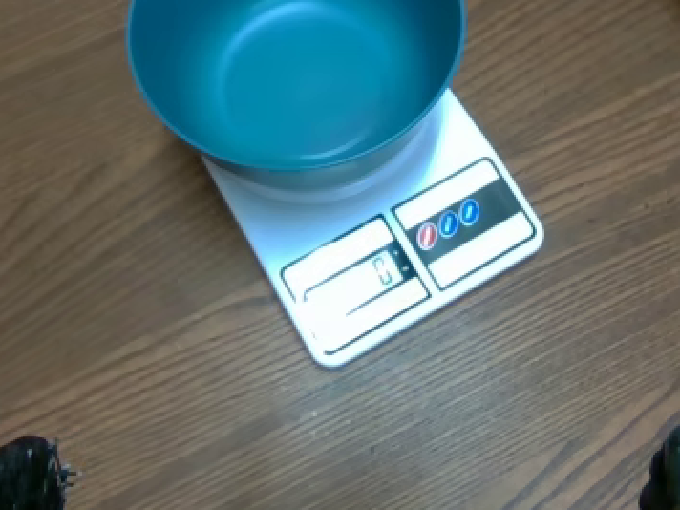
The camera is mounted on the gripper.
- Please tell me the depth of the surface at [4, 77] as seen from the camera. [centimetres] No need to be exact. Answer in a sentence.
- From where the picture was taken, the surface at [4, 77] is about 42 cm away.
- Camera-to-flat white rectangular scale at pixel [381, 262] range? [centimetres] No need to be exact. Answer in a sentence.
- Measured from the camera, the flat white rectangular scale at pixel [381, 262] is 35 cm away.
- How far from the camera would you say the surface at [79, 312] is? [centimetres] No need to be exact. Answer in a sentence.
- From the viewpoint of this photo, the surface at [79, 312] is 37 cm away.
